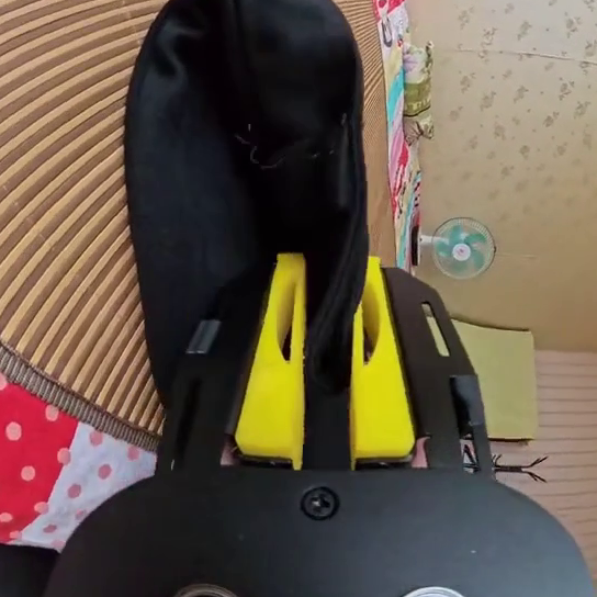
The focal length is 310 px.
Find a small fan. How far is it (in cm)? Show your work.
Pixel: (461, 249)
Edges: (432, 248), (495, 248)
Size in the image = 495 - 432 = 63 px
Actual size ≈ 40.8 cm
Depth = focal length × actual size / size in the image = 310 × 40.8 / 63 = 200.8 cm
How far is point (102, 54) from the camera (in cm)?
13.3
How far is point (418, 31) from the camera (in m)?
1.296
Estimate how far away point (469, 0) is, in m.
1.104
